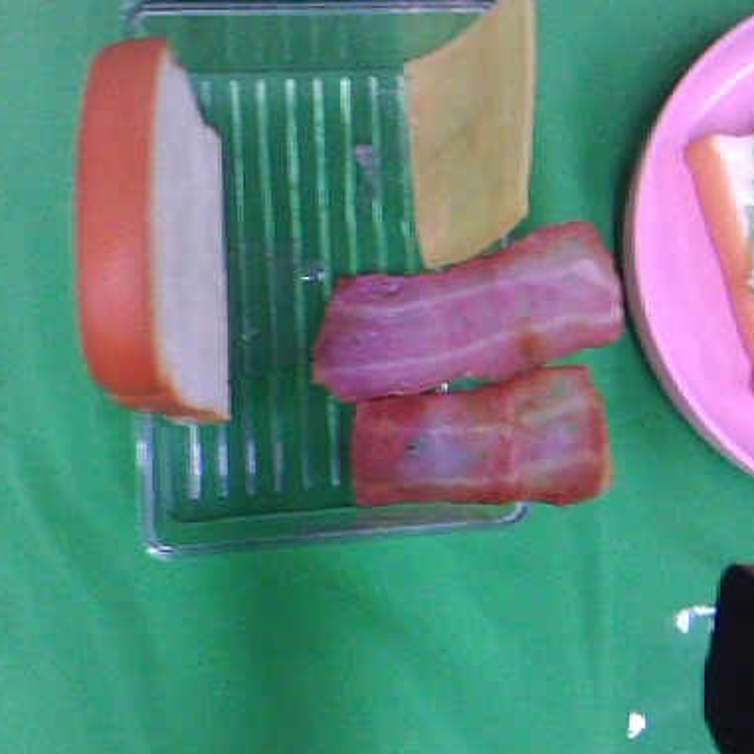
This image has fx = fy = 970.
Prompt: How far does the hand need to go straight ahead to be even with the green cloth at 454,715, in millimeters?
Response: 205 millimeters.

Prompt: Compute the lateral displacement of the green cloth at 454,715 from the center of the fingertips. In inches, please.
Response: Right 2.1 inches.

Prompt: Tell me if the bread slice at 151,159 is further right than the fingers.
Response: No.

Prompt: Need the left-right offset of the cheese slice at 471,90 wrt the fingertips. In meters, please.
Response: Right 0.058 meters.

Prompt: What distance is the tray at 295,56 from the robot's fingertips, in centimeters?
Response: 30.6 centimeters.

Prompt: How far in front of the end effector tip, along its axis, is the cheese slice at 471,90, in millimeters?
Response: 266 millimeters.

